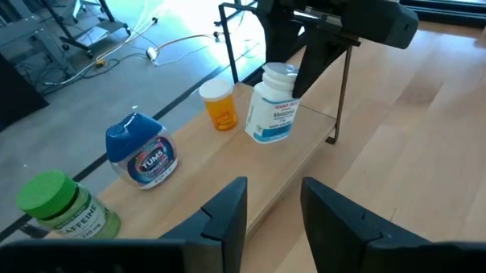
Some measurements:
Question: how far should the hand go to the side and up or down to be in front of the green bottle at <59, 205>
Roughly is fine.
Answer: left by 17 cm, down by 7 cm

Question: Is the blue bottle at <142, 153> left or right of the robot hand?
Answer: left

Question: How much farther forward along the approach axis is the blue bottle at <142, 153> than the fingertips? Roughly is fine.
Answer: 16 cm

Question: What's the remaining forward stroke to the white bottle at <272, 105>? Roughly is fine.
Answer: 18 cm

Question: Along the approach direction, how far must the gripper still advance to reach the green bottle at <59, 205>? Roughly is fine.
Answer: 9 cm

